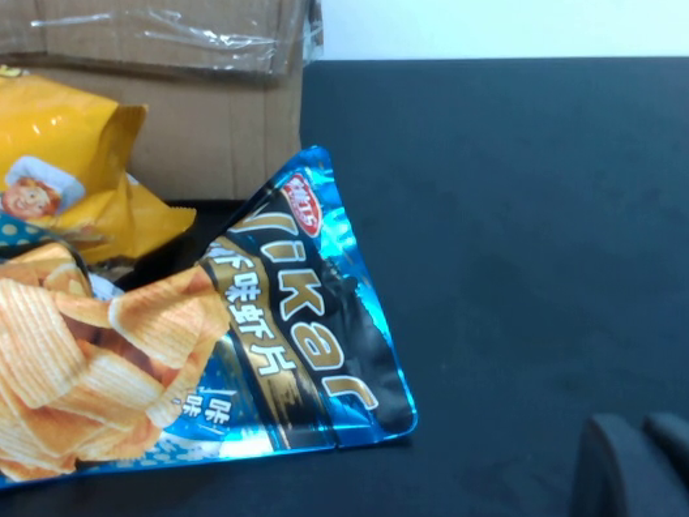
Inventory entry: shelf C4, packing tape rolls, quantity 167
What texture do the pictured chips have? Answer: Ridged, with wavy lines
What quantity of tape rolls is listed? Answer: 167 rolls
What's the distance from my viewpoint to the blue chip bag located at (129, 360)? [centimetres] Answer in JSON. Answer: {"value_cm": 31.5}
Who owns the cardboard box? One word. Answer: Unknown
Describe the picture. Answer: A shiny blue and black Vikar snack bag lies on a dark surface beside a yellow packet and a taped cardboard box, with part of a dark gripper at the lower right.
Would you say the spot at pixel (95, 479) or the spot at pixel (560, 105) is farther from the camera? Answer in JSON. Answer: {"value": "spot at pixel (560, 105)"}
